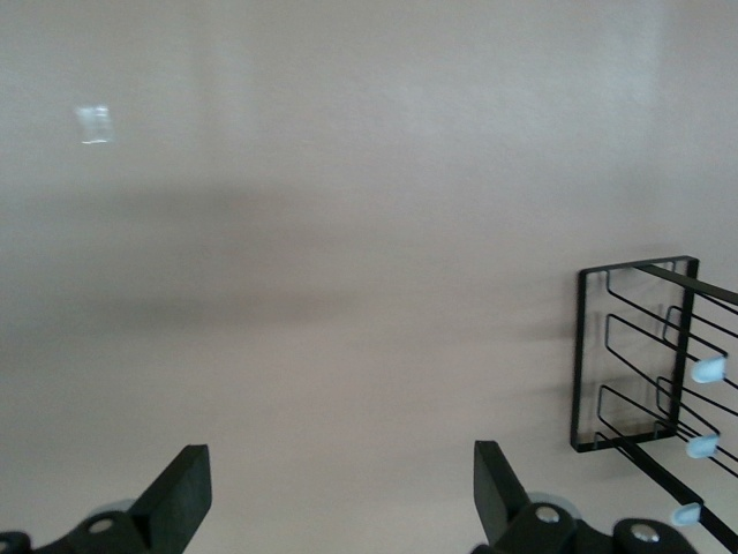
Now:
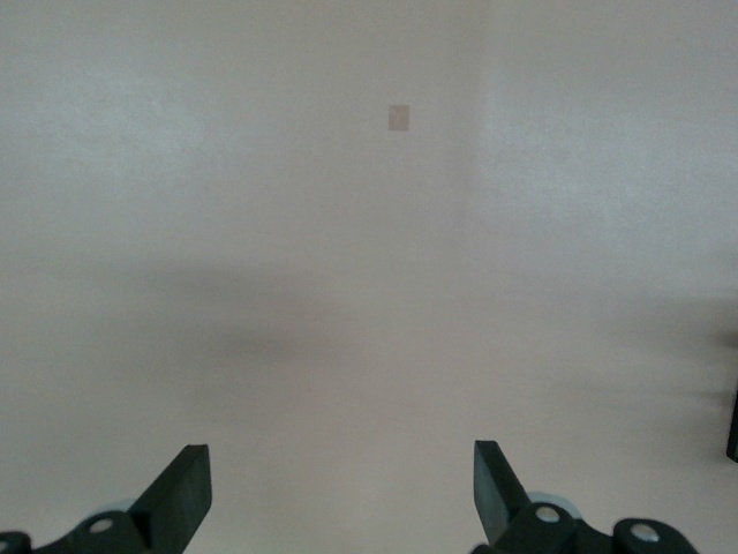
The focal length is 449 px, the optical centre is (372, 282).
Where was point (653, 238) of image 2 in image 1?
[458, 234]
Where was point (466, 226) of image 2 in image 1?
[228, 256]
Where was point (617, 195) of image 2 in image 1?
[407, 189]
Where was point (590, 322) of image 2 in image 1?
[404, 341]
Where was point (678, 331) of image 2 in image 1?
[502, 333]
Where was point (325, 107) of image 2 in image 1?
out of view
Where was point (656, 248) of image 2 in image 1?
[464, 245]
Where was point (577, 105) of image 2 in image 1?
[335, 80]
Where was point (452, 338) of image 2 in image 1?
[245, 389]
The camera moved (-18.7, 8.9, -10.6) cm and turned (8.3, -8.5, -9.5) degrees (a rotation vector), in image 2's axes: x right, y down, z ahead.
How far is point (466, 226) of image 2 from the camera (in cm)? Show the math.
Same point in image 1: (228, 256)
Lens distortion: small
Corrected for the turn = (228, 256) rotated by (-8.3, 8.5, 9.5) degrees = (299, 304)
Shift in x = 299 - 466 = -167 px
Pixels from centre = 299 - 372 = -73 px
Depth = (focal length * move right - pixels from centre * move ahead) / shift = (449 * (-18.7) - (-73) * (-10.6)) / (-167) = (-8396.3 - 773.8) / (-167) = -9170.1 / (-167) = 54.9 cm
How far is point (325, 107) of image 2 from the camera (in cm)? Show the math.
Same point in image 1: out of view, so can't triangulate
Depth by eye ~ 53.4 cm
